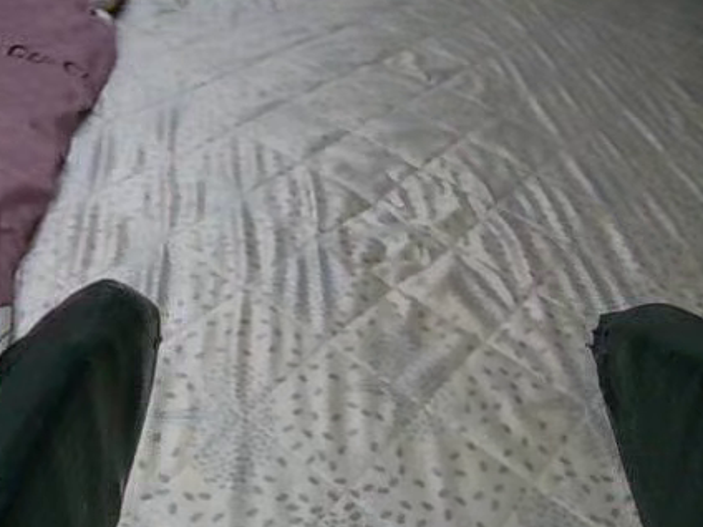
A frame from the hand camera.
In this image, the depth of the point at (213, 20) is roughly 95.0 cm.
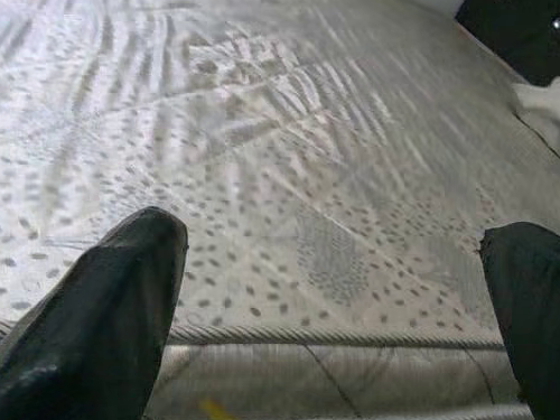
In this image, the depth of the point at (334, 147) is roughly 53.3 cm.
